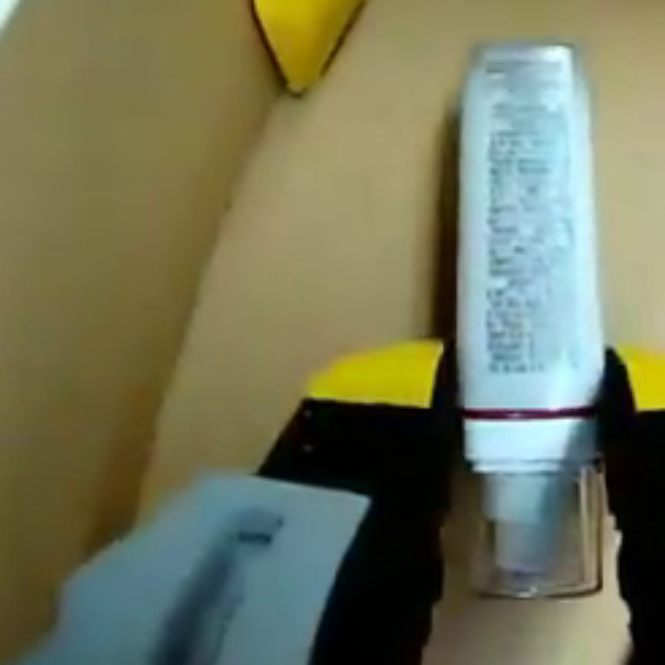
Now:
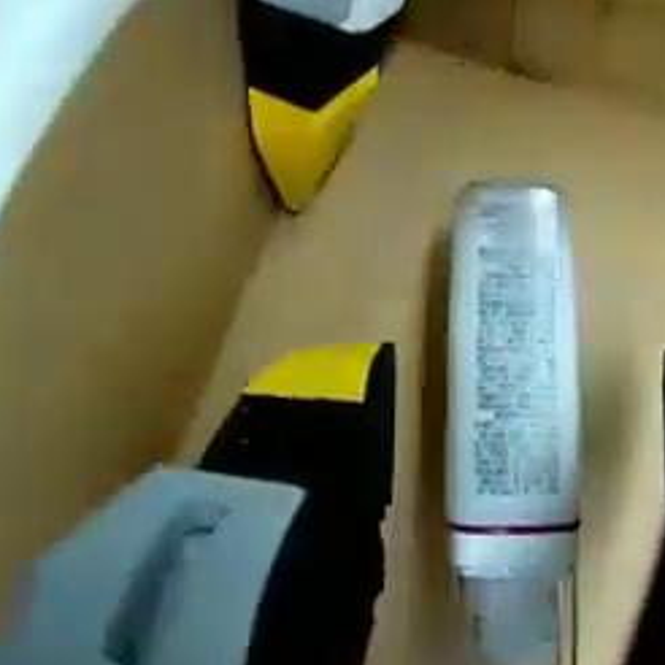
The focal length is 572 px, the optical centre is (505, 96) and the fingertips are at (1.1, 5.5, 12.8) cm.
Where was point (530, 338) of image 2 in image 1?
[544, 196]
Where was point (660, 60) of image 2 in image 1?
out of view
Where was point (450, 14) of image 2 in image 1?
out of view
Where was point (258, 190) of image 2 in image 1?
[259, 68]
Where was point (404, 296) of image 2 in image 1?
[414, 172]
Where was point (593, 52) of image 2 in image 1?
out of view
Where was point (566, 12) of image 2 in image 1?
out of view
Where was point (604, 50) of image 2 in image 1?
out of view
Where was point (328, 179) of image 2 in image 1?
[334, 60]
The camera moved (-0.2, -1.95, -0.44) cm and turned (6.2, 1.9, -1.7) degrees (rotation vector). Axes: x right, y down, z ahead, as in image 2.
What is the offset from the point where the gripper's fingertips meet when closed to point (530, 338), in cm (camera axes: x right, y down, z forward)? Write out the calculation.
In image 1: (544, 196)
Lens distortion: too large to triangulate
Depth by eye ≈ 11.4 cm
Right of the camera ≈ 0.5 cm
Down from the camera ≈ 5.2 cm
From the fingertips = (right, down, depth) - fingertips = (0.5, 5.2, 11.4) - (1.1, 5.5, 12.8) = (-0.6, -0.3, -1.4) cm
Would closing now pinch that exact spot? yes
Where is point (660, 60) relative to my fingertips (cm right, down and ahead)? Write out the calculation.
In image 1: out of view, so can't triangulate
Depth by eye ≈ 16.5 cm
Right of the camera = (x - centre x) * depth / focal length = (660 - 505) * 16.5 / 572 = 4.5 cm
Down from the camera = (y - centre y) * depth / focal length = (60 - 96) * 16.5 / 572 = -1.0 cm
From the fingertips = (right, down, depth) - fingertips = (4.5, -1.0, 16.5) - (1.1, 5.5, 12.8) = (3.4, -6.5, 3.7) cm
Would closing now pinch that exact spot? no
